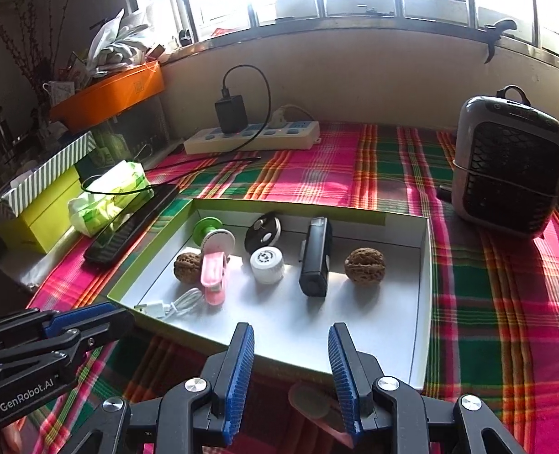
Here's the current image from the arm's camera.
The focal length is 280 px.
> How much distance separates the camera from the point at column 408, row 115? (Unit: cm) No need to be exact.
46 cm
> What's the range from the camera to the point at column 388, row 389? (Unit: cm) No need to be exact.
7 cm
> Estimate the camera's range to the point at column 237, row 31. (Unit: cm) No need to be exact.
46 cm
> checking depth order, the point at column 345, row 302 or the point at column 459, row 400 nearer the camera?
The point at column 459, row 400
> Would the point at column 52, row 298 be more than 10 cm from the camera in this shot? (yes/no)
Yes
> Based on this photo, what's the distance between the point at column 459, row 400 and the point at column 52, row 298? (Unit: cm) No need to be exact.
41 cm
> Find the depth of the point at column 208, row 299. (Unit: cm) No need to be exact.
22 cm
